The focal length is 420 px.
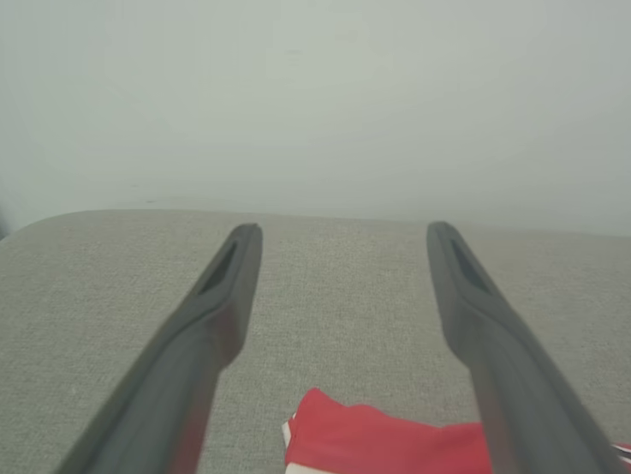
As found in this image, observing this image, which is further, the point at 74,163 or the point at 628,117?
the point at 74,163

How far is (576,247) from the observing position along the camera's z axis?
448 mm

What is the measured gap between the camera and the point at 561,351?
0.31 meters

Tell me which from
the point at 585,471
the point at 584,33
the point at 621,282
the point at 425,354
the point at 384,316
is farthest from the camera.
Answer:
the point at 584,33

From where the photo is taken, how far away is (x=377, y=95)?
0.61 metres

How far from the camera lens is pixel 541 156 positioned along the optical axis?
2.048ft

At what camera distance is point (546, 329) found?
1.080 feet

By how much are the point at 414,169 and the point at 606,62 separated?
0.32 meters

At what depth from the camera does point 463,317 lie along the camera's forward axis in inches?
3.12

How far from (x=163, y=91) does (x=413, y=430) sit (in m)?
0.59

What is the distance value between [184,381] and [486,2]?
2.025 feet

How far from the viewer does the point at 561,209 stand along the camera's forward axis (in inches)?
26.30

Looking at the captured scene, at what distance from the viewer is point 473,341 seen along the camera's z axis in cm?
7.6

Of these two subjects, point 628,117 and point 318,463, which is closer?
point 318,463

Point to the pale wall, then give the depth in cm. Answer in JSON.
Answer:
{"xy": [362, 39], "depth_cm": 56.7}

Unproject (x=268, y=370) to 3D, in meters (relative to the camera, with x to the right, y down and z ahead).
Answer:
(-0.032, 0.093, 0.304)

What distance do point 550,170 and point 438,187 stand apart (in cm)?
18.1

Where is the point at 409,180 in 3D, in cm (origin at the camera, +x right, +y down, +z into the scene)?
(15.3, -9.3, 67.1)
